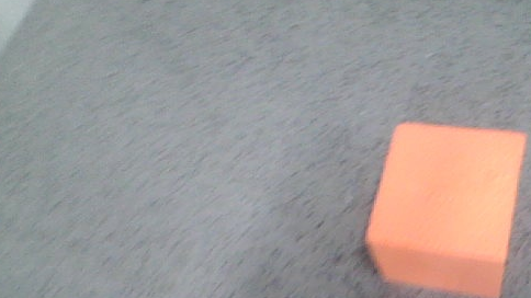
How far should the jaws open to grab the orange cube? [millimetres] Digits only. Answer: 58
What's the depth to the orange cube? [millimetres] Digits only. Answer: 230
